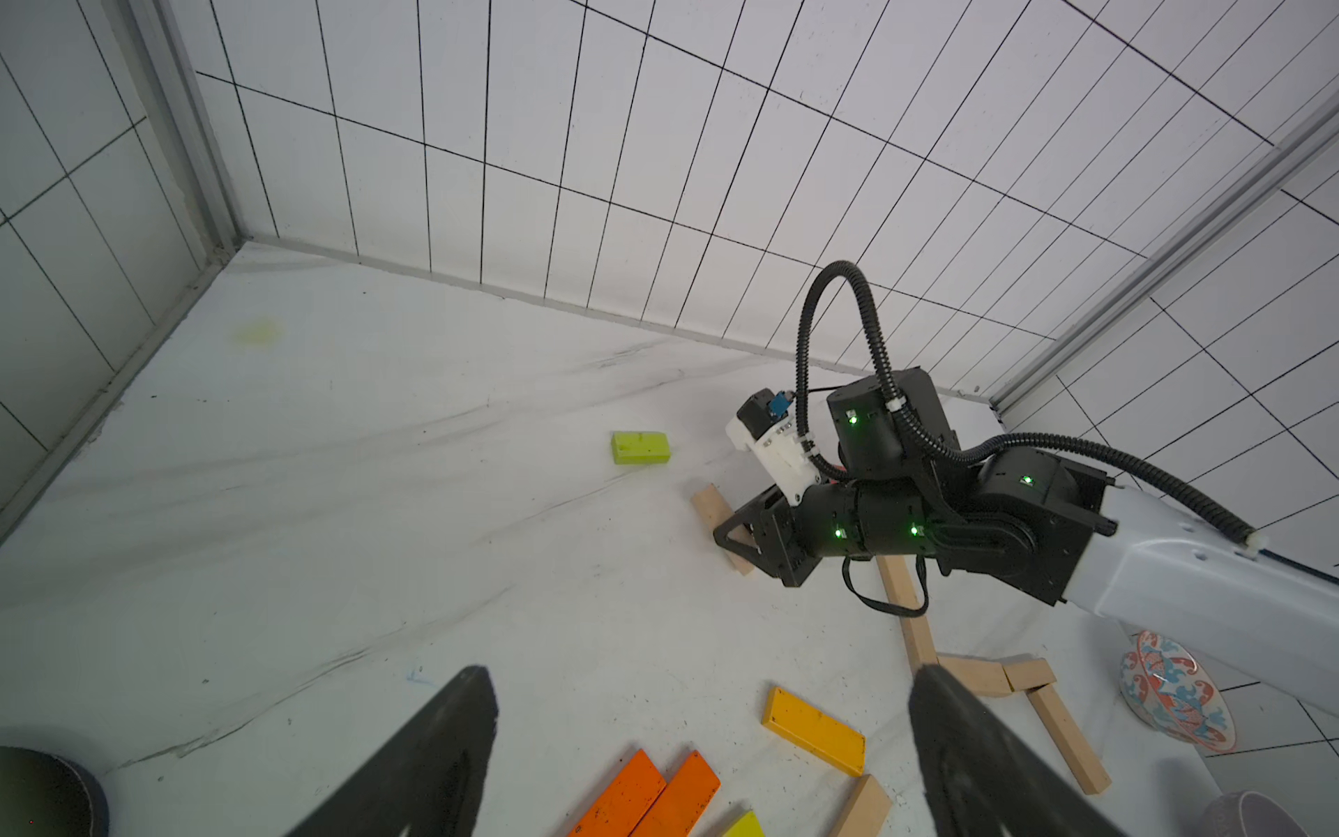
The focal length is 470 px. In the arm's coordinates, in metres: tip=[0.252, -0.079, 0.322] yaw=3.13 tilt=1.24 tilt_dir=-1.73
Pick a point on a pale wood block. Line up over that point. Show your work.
Pale wood block: at (708, 498)
Spot straight below the gripper: (514, 819)
Gap right in the image ≈ 0.141 m
Gap up in the image ≈ 0.259 m
Image right, in the arm's axes = (cos(yaw), sin(yaw)) = (cos(3.13), sin(3.13)) = (-1.000, 0.012)
Image up, in the arm's axes = (-sin(yaw), cos(yaw)) = (-0.012, -1.000)
Move = gap right · image right + gap up · image up = 0.141 · (-1.000, 0.012) + 0.259 · (-0.012, -1.000) = (-0.144, -0.257) m
Target = tip + move = (0.252, -0.079) + (-0.144, -0.257) = (0.108, -0.336) m
Length of the move = √((-0.144)² + (-0.257)²) = 0.295 m
Already lined up (within 0.02 m)? 0.295 ≥ 0.02, so no
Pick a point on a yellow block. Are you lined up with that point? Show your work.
Yellow block: at (792, 719)
Spot straight below the gripper: (514, 819)
Gap right in the image ≈ 0.208 m
Gap up in the image ≈ 0.066 m
Image right, in the arm's axes = (cos(yaw), sin(yaw)) = (cos(3.13), sin(3.13)) = (-1.000, 0.012)
Image up, in the arm's axes = (-sin(yaw), cos(yaw)) = (-0.012, -1.000)
Move = gap right · image right + gap up · image up = 0.208 · (-1.000, 0.012) + 0.066 · (-0.012, -1.000) = (-0.209, -0.064) m
Target = tip + move = (0.252, -0.079) + (-0.209, -0.064) = (0.043, -0.143) m
Length of the move = √((-0.209)² + (-0.064)²) = 0.219 m
Lined up (within 0.02 m)? 0.219 ≥ 0.02, so no
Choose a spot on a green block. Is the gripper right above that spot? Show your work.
Green block: at (639, 448)
Spot straight below the gripper: (514, 819)
Gap right in the image ≈ 0.056 m
Gap up in the image ≈ 0.288 m
Image right, in the arm's axes = (cos(yaw), sin(yaw)) = (cos(3.13), sin(3.13)) = (-1.000, 0.012)
Image up, in the arm's axes = (-sin(yaw), cos(yaw)) = (-0.012, -1.000)
Move = gap right · image right + gap up · image up = 0.056 · (-1.000, 0.012) + 0.288 · (-0.012, -1.000) = (-0.059, -0.287) m
Target = tip + move = (0.252, -0.079) + (-0.059, -0.287) = (0.193, -0.366) m
Length of the move = √((-0.059)² + (-0.287)²) = 0.293 m
Lined up (within 0.02 m)? 0.293 ≥ 0.02, so no
